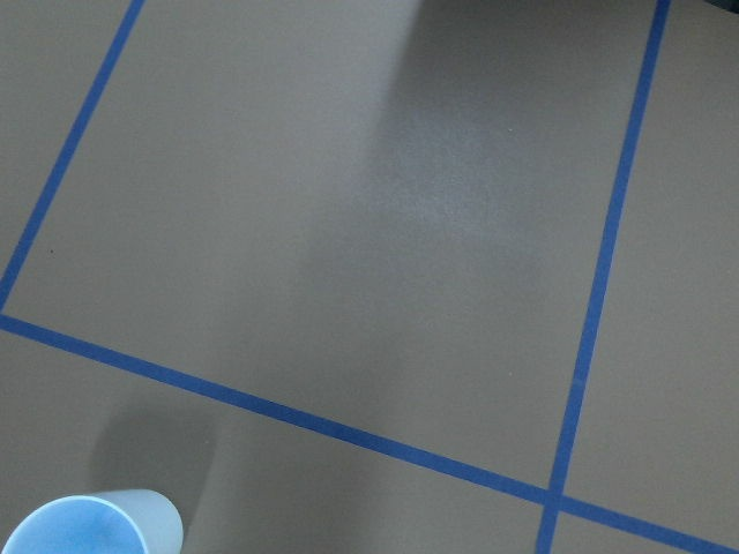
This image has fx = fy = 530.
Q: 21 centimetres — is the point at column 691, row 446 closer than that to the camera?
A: no
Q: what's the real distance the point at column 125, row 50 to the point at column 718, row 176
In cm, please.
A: around 46.2 centimetres
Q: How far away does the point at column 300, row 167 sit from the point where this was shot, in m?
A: around 0.394 metres
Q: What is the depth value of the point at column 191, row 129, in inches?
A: around 15.7 inches
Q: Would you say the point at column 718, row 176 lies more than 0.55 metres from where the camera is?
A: no
